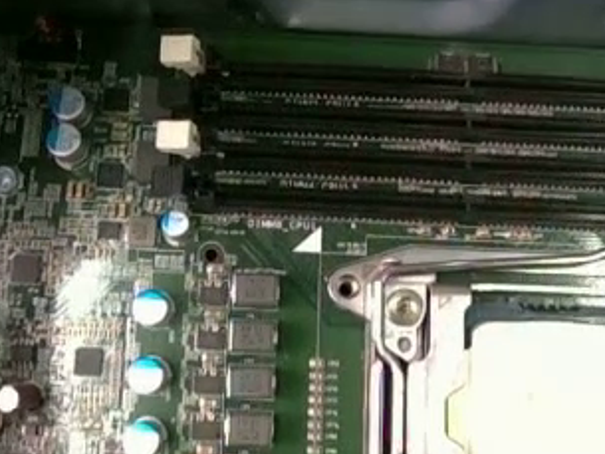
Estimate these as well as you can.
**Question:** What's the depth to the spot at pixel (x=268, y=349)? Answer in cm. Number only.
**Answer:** 17.5

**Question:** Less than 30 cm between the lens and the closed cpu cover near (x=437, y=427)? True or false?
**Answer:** True

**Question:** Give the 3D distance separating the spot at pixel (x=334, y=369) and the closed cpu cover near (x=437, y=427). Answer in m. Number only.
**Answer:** 0.026

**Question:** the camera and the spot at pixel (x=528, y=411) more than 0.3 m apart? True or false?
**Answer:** False

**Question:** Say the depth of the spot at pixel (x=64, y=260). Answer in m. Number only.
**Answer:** 0.183

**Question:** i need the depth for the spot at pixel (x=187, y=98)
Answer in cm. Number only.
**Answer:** 17.2

